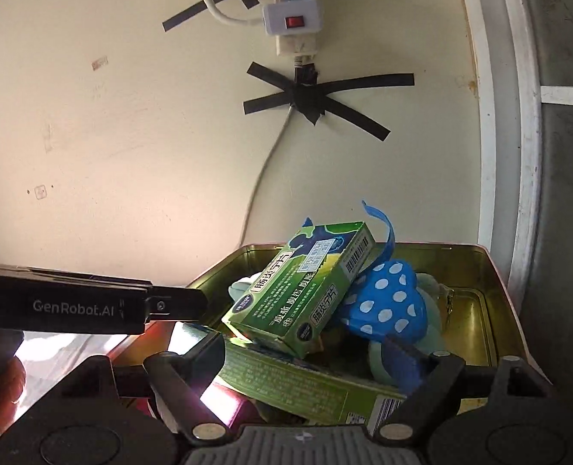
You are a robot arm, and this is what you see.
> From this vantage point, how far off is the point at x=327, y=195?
45.3 centimeters
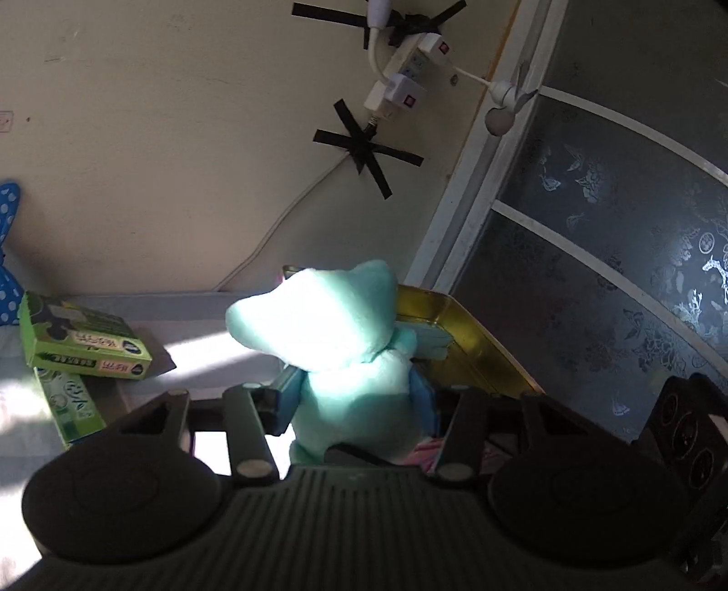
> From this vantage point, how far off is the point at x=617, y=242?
46.5 centimeters
